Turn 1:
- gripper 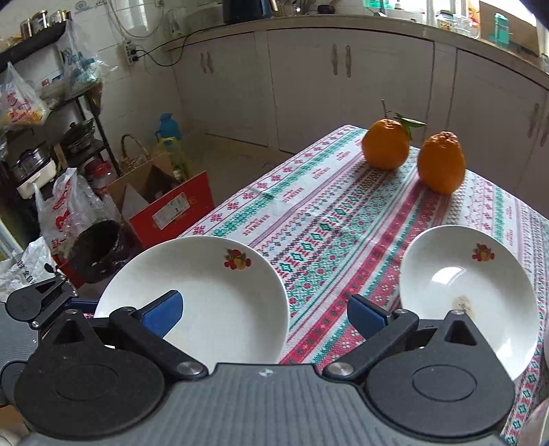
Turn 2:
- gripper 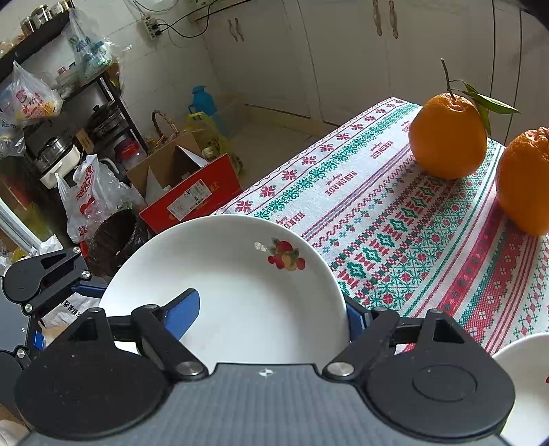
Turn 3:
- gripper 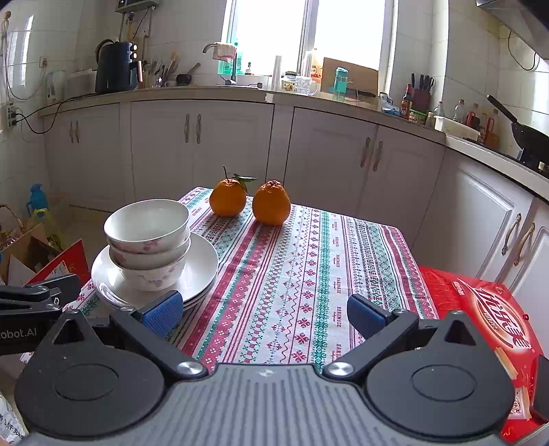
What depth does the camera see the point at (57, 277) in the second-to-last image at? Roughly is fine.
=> The point at (57, 277) in the second-to-last image sits about 17 centimetres away.
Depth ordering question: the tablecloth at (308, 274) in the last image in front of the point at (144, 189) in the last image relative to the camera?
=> Yep
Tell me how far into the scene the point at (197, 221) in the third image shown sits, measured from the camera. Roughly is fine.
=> Approximately 52 centimetres.
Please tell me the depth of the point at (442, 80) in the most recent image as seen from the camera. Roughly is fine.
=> 98 centimetres or so.
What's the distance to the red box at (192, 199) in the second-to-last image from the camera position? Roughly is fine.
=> 72 centimetres, roughly.
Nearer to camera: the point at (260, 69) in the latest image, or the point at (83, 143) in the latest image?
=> The point at (83, 143) in the latest image is nearer.
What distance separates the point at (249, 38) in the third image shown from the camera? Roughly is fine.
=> 131 centimetres.
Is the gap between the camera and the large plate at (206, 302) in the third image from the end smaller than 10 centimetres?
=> Nope
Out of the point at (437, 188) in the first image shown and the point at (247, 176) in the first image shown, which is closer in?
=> The point at (437, 188) in the first image shown is the nearer one.
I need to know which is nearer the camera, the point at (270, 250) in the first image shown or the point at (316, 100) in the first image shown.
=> That's the point at (270, 250) in the first image shown.
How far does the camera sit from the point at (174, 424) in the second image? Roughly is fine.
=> Its depth is about 4 centimetres.
